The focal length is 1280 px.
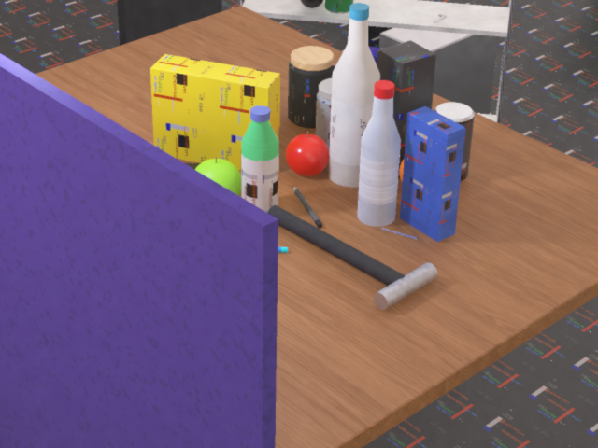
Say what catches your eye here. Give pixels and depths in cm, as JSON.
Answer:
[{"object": "bottle", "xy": [379, 161], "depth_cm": 193.9}]

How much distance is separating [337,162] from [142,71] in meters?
0.550

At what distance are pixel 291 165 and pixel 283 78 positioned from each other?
0.378 metres

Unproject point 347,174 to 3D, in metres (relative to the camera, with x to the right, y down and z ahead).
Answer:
(0.079, -0.082, 2.091)

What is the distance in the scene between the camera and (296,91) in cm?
223.8

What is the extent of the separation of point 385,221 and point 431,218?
78mm

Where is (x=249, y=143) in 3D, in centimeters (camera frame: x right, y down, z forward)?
(-7.6, -12.3, 194.7)

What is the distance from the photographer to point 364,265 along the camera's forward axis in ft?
6.154

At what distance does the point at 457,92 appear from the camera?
378.9cm

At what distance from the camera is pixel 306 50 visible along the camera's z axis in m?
2.247

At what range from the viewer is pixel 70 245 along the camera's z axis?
5.304ft

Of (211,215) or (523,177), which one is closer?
(211,215)

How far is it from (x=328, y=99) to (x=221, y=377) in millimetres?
790

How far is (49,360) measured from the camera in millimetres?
1790

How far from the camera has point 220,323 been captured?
1.413 meters

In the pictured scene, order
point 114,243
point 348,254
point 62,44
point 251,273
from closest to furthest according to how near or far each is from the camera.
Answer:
point 251,273 → point 114,243 → point 348,254 → point 62,44

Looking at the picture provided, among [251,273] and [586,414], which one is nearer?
[251,273]

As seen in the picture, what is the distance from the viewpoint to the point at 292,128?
89.42 inches
